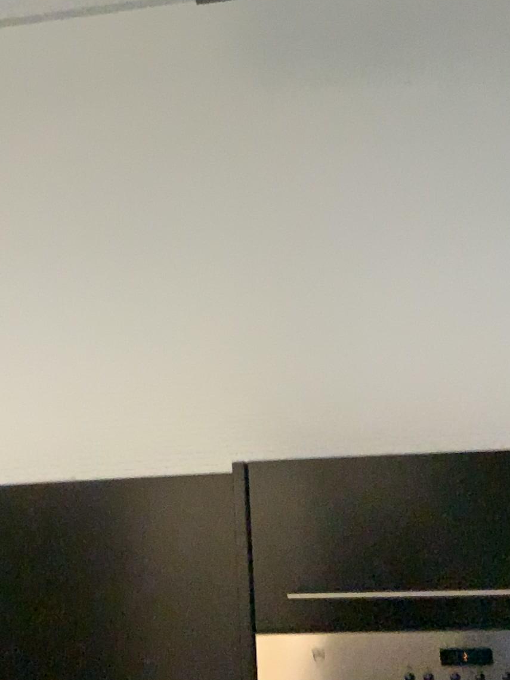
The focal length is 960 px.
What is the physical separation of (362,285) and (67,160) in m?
0.72

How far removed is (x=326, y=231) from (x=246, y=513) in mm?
722

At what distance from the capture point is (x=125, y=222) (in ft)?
6.83

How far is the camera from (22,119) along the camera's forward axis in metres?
2.16

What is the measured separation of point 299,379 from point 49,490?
1.87 feet

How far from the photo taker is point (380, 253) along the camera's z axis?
1.99m

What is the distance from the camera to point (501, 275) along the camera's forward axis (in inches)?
76.6

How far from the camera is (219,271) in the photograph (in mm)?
2032

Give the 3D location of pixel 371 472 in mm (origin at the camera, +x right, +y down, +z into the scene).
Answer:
(158, 181, 1322)

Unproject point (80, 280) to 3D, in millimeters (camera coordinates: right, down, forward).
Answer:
(-381, -130, 2070)

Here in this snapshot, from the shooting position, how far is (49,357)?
2.05 meters

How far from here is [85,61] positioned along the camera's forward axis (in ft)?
7.10

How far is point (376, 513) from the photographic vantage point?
4.31 feet

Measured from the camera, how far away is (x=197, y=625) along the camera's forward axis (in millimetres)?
1570

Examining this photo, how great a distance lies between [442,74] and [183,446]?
3.15 feet

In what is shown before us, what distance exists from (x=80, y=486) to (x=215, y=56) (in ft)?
3.35

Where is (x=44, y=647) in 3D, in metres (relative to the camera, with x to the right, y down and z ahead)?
(-0.35, 0.51, 1.60)
